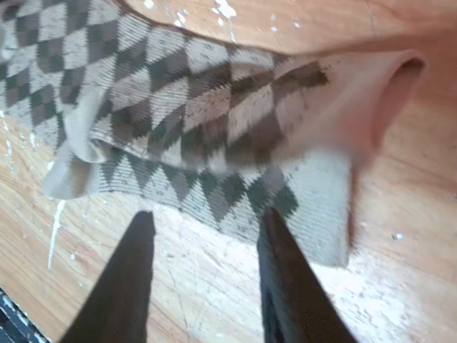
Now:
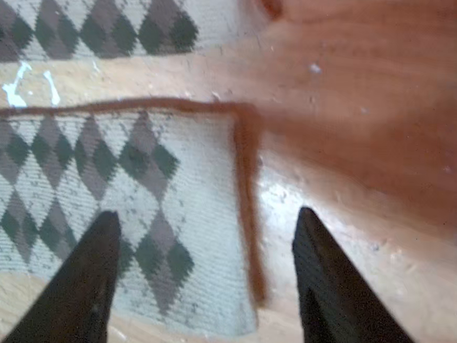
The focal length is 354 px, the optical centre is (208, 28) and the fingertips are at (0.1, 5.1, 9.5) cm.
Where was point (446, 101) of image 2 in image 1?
out of view
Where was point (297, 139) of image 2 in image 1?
[398, 104]
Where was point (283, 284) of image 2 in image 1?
[371, 222]
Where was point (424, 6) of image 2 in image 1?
out of view
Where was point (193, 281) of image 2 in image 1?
[296, 218]
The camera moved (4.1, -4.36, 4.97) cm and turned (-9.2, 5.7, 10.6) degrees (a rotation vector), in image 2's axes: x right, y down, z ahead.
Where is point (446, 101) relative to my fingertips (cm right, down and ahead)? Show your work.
Match in image 1: out of view, so can't triangulate
Estimated depth ≈ 10.0 cm
Right of the camera ≈ 6.7 cm
Down from the camera ≈ 1.9 cm
From the fingertips = (right, down, depth) - fingertips = (6.7, 1.9, 10.0) - (0.1, 5.1, 9.5) = (6.6, -3.2, 0.5) cm
Between the fingers? no
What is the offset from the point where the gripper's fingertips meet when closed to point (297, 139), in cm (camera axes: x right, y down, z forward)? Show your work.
Match in image 1: (398, 104)
Lens distortion: small
Corrected for the turn = (398, 104) rotated by (9.2, -5.7, -10.6) degrees = (358, 13)
Shift in y = 13 - 139 = -126 px
Pixels from centre = 13 - 28 = -15 px
Depth = (focal length * move down - pixels from centre * move ahead) / shift = (354 * (-4.36) - (-15) * 4.97) / (-126) = (-1543.44 - (-74.55)) / (-126) = -1468.89 / (-126) = 11.7 cm
Right of the camera ≈ 3.0 cm
Down from the camera ≈ 3.4 cm
From the fingertips = (right, down, depth) - fingertips = (3.0, 3.4, 11.7) - (0.1, 5.1, 9.5) = (2.9, -1.7, 2.2) cm
Between the fingers? no
